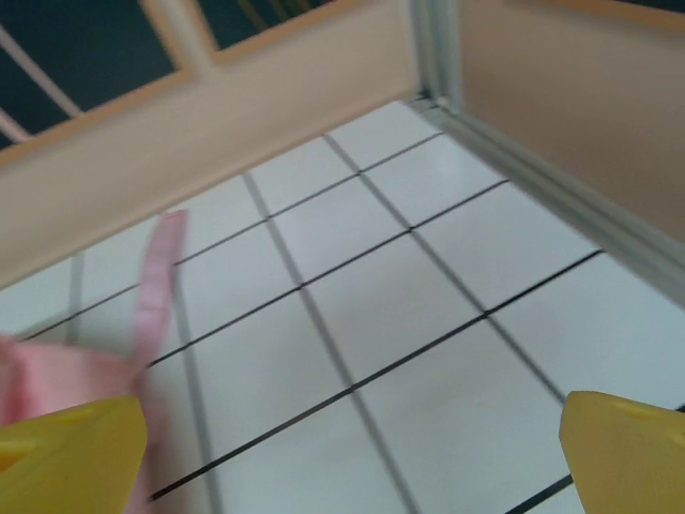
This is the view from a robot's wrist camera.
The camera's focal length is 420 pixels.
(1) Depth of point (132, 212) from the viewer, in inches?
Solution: About 19.1 in
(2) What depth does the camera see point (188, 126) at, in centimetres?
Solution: About 45.8 cm
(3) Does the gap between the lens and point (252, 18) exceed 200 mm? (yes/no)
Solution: Yes
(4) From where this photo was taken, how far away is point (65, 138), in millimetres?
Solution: About 419 mm
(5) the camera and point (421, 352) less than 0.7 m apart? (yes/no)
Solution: Yes
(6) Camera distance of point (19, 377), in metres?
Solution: About 0.259 m
